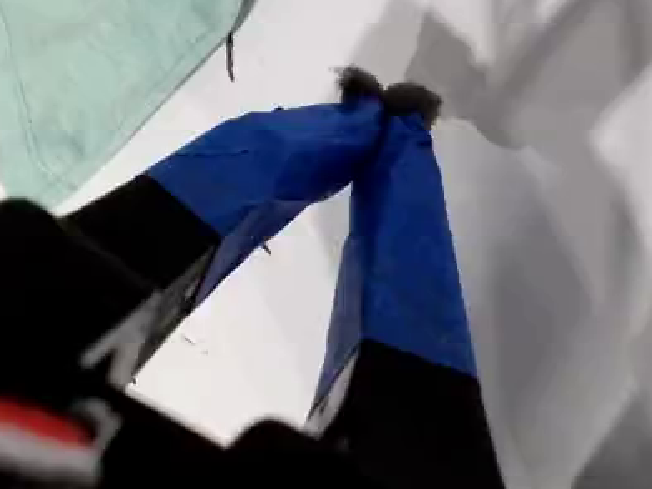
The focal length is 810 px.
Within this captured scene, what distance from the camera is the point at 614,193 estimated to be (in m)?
0.15

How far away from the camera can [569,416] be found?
17.5 cm

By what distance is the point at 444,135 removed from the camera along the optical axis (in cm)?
17.6

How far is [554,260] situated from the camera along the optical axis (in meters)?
0.17

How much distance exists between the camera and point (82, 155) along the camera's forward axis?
0.942ft

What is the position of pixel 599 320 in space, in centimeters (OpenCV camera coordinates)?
(5.5, 1.5, 16.5)

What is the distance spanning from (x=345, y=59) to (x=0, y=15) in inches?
6.48

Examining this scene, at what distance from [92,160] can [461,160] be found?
155mm

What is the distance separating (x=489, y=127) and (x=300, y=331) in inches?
3.54

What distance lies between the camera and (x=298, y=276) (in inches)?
8.88

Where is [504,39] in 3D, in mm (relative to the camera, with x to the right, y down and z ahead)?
(36, -41, 159)

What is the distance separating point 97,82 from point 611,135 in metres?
0.18

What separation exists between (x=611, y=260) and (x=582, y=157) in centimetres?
2.1

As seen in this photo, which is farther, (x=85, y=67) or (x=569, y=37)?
(x=85, y=67)

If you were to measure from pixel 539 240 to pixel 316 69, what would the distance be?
0.07m

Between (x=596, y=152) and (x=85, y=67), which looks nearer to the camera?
(x=596, y=152)

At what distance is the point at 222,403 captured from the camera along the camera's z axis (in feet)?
0.87

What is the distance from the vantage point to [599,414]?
6.71 inches

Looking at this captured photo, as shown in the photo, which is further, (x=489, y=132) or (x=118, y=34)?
(x=118, y=34)

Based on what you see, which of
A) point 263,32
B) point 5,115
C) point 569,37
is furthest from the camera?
point 5,115

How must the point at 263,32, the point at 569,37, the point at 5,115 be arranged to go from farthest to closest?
1. the point at 5,115
2. the point at 263,32
3. the point at 569,37

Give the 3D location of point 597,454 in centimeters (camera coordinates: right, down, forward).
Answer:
(5.7, 4.4, 17.3)

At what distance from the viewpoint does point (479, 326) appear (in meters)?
0.18
